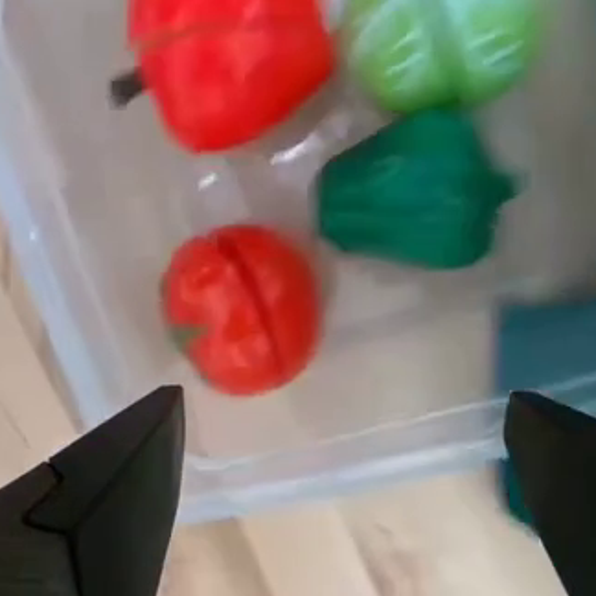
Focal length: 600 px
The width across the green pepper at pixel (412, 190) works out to 2.2 inches.
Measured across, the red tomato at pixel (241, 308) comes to 1.7 inches.
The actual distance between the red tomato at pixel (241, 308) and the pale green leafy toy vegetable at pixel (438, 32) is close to 3.5 inches.
